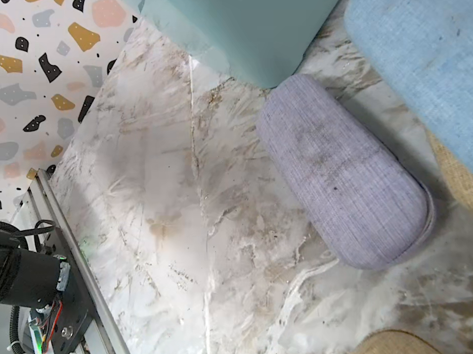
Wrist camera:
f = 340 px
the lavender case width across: 5.9 cm
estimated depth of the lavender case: 20.3 cm
